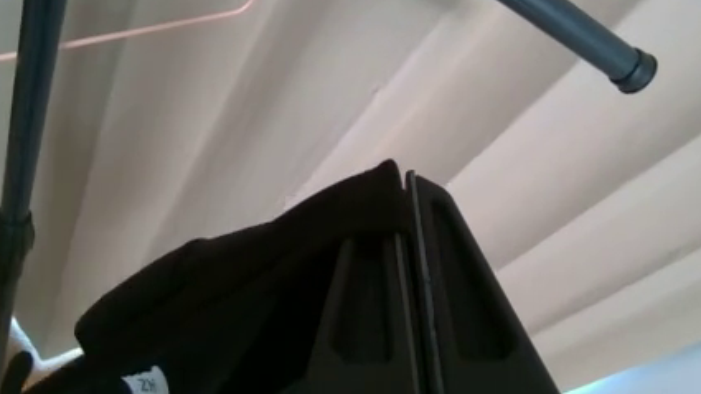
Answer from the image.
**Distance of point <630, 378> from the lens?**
roughly 100.2 centimetres

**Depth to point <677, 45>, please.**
roughly 51.2 centimetres

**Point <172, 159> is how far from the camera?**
roughly 74.6 centimetres

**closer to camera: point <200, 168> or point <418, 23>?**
point <418, 23>

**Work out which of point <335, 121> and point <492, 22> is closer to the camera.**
point <492, 22>

